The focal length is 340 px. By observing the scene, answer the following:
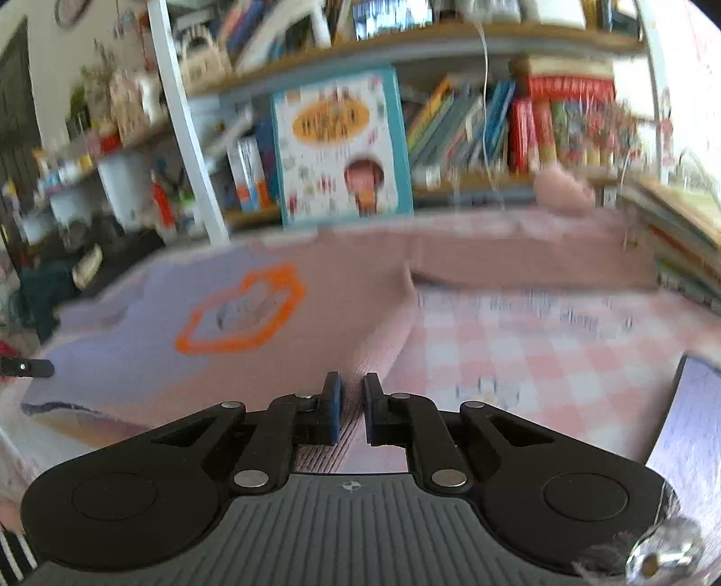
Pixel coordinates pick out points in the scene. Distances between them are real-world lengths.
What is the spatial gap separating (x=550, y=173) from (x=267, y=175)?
0.546 meters

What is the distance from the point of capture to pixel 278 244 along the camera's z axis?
1.742 feet

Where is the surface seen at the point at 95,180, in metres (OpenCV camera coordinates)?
(-1.014, -0.482, 0.997)

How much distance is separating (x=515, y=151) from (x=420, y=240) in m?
0.312

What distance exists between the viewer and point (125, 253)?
0.652 meters

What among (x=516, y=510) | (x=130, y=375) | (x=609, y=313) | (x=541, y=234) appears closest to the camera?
(x=516, y=510)

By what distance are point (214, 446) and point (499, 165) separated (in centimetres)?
61.5

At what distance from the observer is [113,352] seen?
0.341 m

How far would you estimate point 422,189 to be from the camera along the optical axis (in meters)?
0.554

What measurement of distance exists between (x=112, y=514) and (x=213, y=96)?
0.768 meters

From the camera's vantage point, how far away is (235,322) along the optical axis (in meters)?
0.350

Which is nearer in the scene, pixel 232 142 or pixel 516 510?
pixel 516 510

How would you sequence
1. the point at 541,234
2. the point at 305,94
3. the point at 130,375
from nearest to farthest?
the point at 130,375 < the point at 541,234 < the point at 305,94

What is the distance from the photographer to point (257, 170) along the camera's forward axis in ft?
2.092

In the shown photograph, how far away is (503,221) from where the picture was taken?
1.510 feet

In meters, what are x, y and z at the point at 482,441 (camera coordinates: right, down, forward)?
(0.031, 0.033, 0.070)

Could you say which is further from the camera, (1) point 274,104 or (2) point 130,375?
(1) point 274,104

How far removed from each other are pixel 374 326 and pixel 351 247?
0.194m

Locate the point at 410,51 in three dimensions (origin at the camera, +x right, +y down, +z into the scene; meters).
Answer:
(0.116, -0.474, 0.504)

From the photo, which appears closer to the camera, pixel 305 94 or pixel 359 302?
pixel 359 302

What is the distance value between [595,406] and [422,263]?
0.250 meters

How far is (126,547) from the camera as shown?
0.032 m

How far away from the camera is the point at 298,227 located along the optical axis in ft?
2.008
